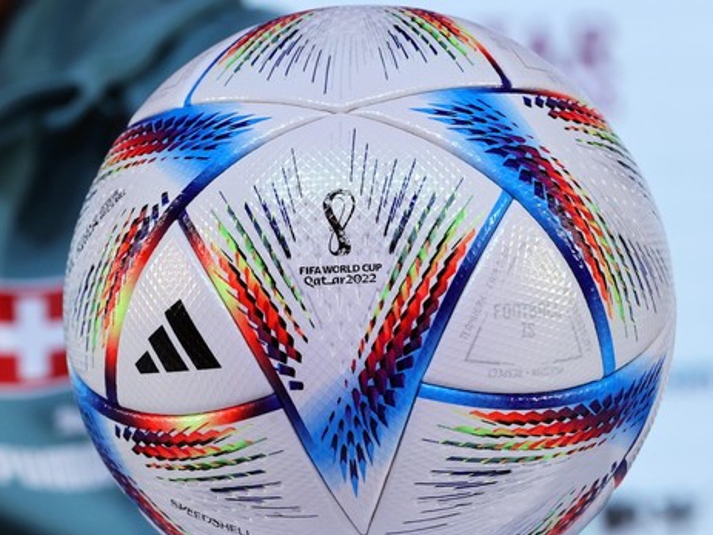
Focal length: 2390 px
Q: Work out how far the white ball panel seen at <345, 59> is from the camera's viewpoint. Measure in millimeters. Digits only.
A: 849
